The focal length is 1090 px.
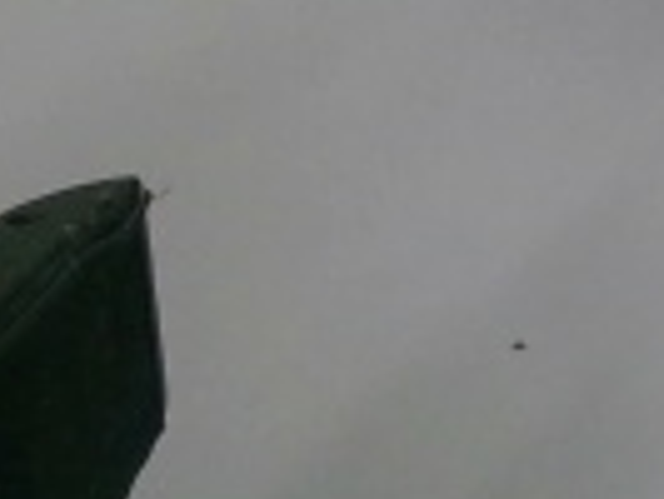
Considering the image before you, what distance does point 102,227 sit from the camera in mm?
88

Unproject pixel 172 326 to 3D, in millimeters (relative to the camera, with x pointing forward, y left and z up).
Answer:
(196, 27, -13)

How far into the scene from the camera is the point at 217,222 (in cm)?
20.6

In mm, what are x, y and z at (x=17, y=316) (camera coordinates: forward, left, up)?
(77, 20, -4)

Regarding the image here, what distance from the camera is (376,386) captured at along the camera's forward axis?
7.36 inches

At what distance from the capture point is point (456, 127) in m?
0.213

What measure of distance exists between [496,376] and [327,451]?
31 mm

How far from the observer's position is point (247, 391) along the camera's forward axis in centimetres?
18.9

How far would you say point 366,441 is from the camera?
0.599 feet

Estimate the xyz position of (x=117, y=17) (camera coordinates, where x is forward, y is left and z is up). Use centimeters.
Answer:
(23.4, 4.4, 4.9)

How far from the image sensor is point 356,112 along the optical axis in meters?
0.216

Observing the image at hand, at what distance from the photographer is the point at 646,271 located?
0.193 meters

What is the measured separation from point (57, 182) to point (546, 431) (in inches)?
4.02

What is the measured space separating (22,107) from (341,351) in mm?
83

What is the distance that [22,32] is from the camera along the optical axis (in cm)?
23.3
